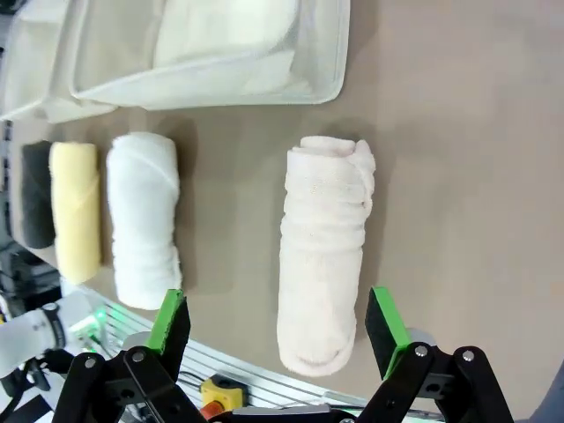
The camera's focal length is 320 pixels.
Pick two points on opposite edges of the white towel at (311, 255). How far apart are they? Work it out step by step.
Actual span ≈ 6.8 cm
Endpoints: (280, 253), (360, 260)
Span in pixels = √((360 − 280)² + (260 − 253)²) = 80 px
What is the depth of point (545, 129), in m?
0.212
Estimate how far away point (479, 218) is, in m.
0.253
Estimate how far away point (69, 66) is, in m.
0.311
